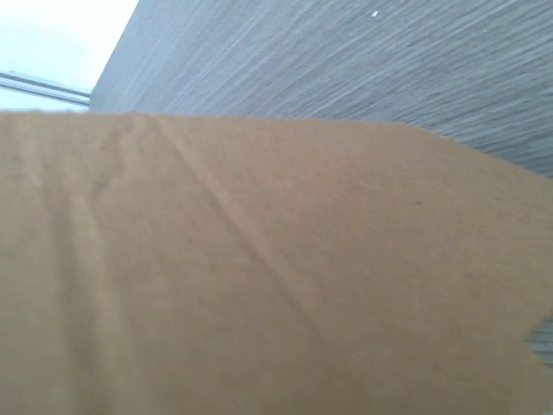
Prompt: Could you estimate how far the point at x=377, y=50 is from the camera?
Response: The z-distance from the camera to the point at x=377, y=50 is 16.2 centimeters.

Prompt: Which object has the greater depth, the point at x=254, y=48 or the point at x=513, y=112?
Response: As for the point at x=254, y=48 and the point at x=513, y=112, the farther away is the point at x=254, y=48.

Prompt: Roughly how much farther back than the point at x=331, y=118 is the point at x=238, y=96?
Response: Behind the point at x=331, y=118, at a greater camera distance, sits the point at x=238, y=96, by 7.2 centimeters.

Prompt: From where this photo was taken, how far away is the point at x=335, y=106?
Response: The point at x=335, y=106 lies at roughly 18.0 centimeters from the camera.

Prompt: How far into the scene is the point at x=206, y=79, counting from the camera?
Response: Relative to the camera, the point at x=206, y=79 sits at a depth of 29.7 centimeters.

